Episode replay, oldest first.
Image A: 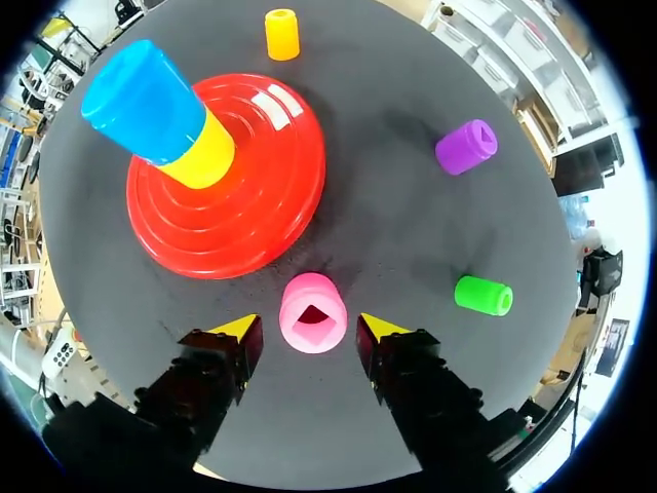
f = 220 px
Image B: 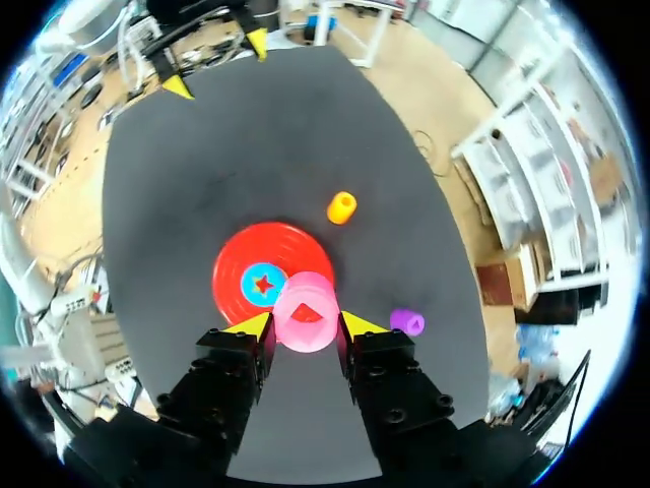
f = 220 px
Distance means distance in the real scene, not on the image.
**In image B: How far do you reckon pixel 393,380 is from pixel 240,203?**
Around 12.2in, point to point.

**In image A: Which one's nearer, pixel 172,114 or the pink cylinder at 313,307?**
Pixel 172,114 is closer to the camera.

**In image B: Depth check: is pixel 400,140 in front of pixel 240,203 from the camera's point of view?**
nope

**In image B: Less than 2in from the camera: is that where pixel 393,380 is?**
nope

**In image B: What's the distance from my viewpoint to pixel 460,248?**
Roughly 13.3in from the viewpoint.

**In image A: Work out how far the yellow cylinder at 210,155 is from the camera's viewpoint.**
Estimated at 4.2in.

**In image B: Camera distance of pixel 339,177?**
13.4in.

